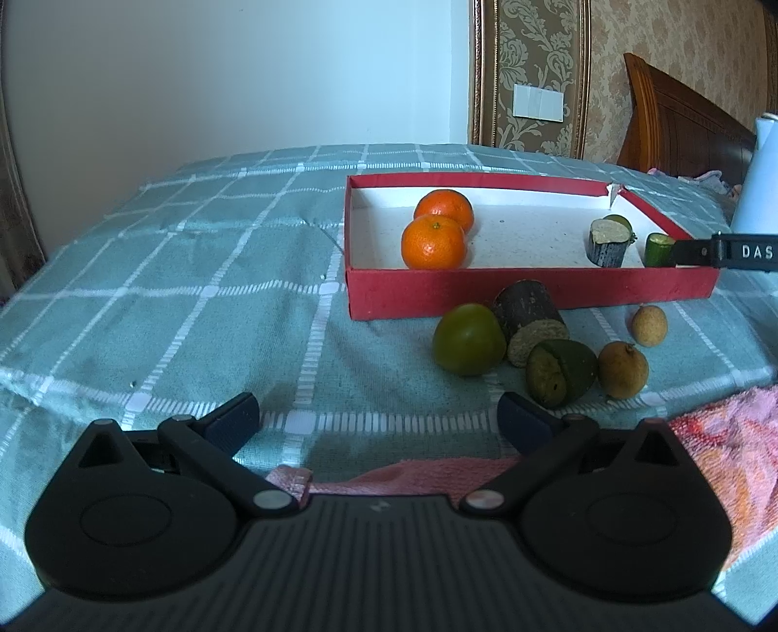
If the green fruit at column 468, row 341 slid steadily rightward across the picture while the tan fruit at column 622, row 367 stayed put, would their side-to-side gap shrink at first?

yes

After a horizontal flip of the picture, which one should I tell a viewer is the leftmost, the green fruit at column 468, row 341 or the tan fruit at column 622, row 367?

the tan fruit

